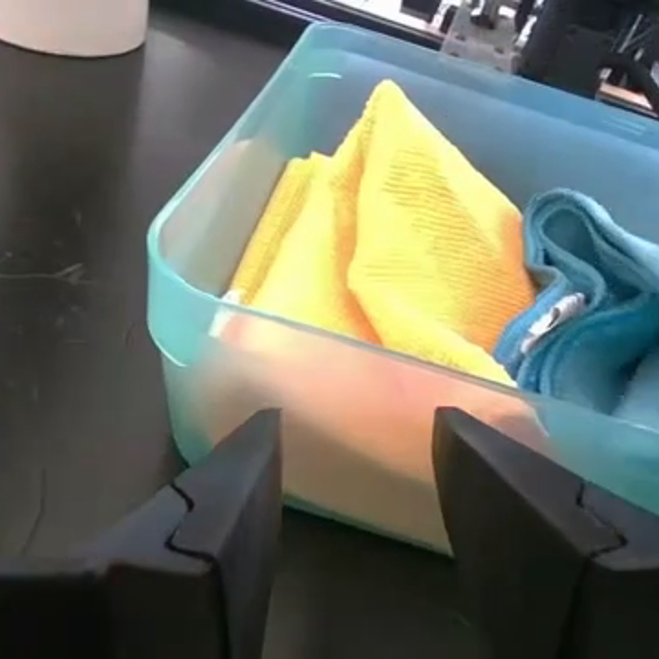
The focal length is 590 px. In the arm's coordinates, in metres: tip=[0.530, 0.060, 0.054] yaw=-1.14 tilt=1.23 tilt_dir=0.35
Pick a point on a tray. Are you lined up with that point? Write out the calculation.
Tray: pixel (321, 440)
Where the gripper would land if lowered straight down: (297, 578)
Gap right in the picture ≈ -0.003 m
Gap up in the picture ≈ 0.013 m
Picture right, in the arm's axes = (cos(yaw), sin(yaw)) = (cos(-1.14), sin(-1.14)) = (0.418, -0.909)
Picture up, in the arm's axes = (-sin(yaw), cos(yaw)) = (0.909, 0.418)
Move = gap right × picture right + gap up × picture up = -0.003 × (0.418, -0.909) + 0.013 × (0.909, 0.418) = (0.011, 0.008) m
New position = tip + move = (0.530, 0.060) + (0.011, 0.008) = (0.541, 0.068) m
Length of the move = √(0.011² + 0.008²) = 0.014 m
Lined up (within 0.02 m)? 0.014 < 0.02, so yes
